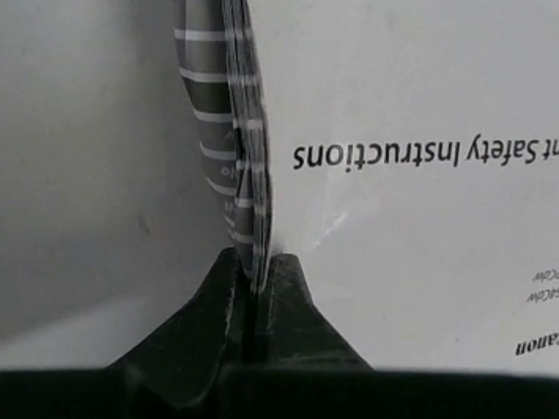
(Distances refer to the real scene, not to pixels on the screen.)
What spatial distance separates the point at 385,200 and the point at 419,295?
0.039 metres

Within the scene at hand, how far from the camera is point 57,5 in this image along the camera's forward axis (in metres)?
0.126

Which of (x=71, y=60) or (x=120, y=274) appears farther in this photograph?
(x=120, y=274)

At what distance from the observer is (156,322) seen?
0.165 metres

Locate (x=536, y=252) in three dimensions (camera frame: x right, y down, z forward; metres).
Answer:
(0.089, 0.015, 0.214)

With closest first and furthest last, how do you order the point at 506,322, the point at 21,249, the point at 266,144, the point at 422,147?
the point at 266,144 < the point at 21,249 < the point at 422,147 < the point at 506,322

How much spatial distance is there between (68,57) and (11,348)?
0.073 m

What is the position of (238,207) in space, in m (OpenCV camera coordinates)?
(-0.008, -0.001, 0.129)

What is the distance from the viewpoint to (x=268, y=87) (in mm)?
150

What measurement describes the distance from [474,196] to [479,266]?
0.027 metres

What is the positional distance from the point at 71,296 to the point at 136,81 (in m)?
0.056

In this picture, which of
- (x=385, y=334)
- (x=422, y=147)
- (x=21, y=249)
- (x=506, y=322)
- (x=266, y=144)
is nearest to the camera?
(x=266, y=144)

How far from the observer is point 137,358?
0.280ft

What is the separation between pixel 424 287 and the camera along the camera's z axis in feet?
0.650

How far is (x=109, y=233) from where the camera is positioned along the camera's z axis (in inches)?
5.93

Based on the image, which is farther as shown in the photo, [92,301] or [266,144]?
[92,301]

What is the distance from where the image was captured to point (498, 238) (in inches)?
8.02

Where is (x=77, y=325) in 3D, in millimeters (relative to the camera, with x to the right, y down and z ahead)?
(-51, 29, 157)

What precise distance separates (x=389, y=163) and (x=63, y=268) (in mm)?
91

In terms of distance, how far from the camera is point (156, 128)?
0.474 ft

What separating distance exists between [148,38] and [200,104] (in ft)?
0.063

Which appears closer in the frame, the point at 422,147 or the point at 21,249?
the point at 21,249

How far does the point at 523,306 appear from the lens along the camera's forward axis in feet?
0.732
